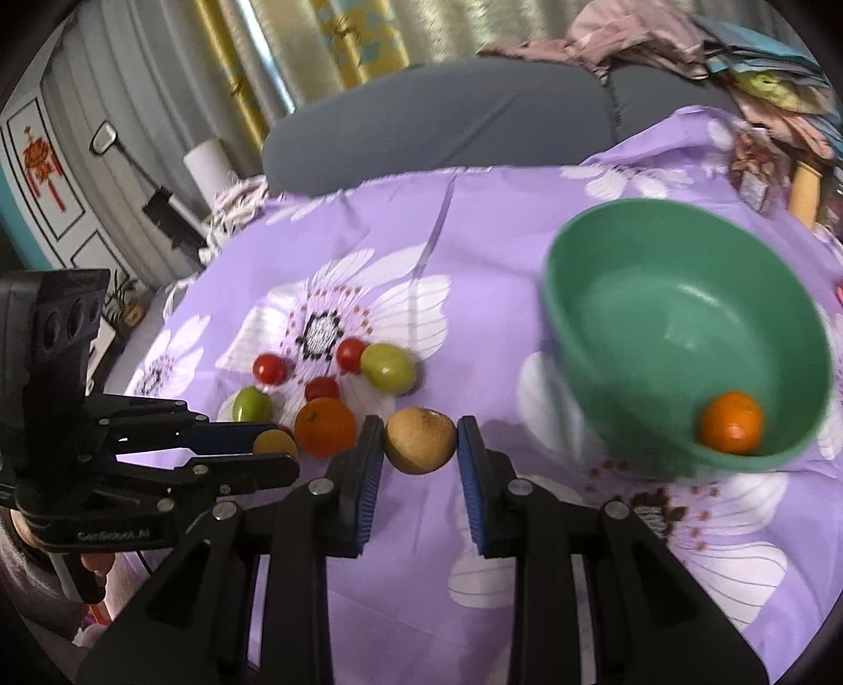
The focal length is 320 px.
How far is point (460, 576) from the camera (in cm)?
12.8
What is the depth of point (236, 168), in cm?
102.5
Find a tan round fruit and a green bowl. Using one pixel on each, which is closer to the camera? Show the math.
Tan round fruit: pixel (421, 440), depth ≈ 10.7 cm
Green bowl: pixel (685, 294), depth ≈ 20.0 cm
Depths: 10.7 < 20.0
Answer: tan round fruit
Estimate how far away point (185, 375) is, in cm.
32.4
